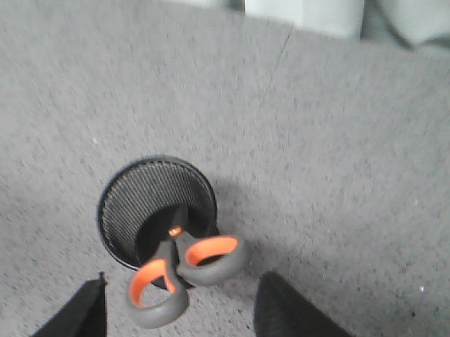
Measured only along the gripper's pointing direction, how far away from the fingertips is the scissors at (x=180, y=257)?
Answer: Projected onto the approach axis, the distance from the fingertips to the scissors at (x=180, y=257) comes to 12.6 cm.
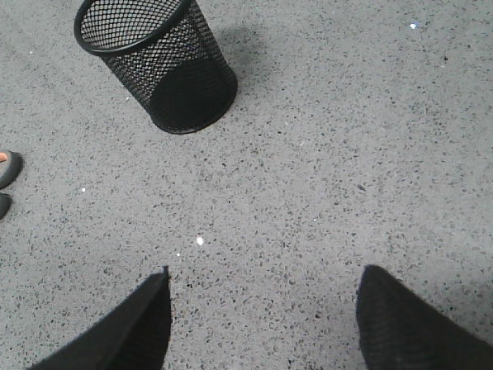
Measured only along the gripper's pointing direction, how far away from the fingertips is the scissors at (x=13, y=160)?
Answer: Projected onto the approach axis, the distance from the fingertips to the scissors at (x=13, y=160) comes to 26.5 cm.
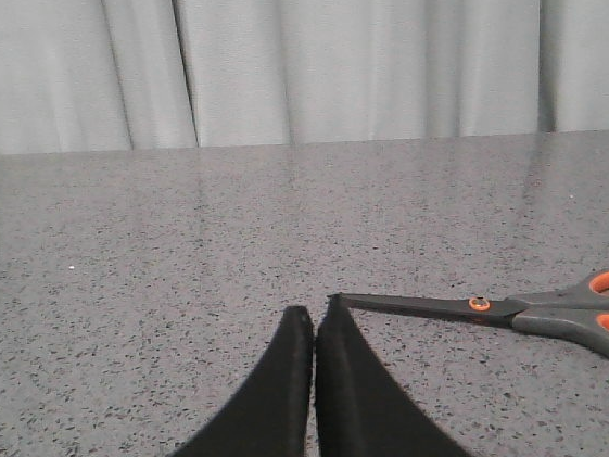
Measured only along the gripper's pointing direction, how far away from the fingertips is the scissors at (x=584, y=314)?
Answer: Projected onto the approach axis, the distance from the fingertips to the scissors at (x=584, y=314) comes to 13.4 cm.
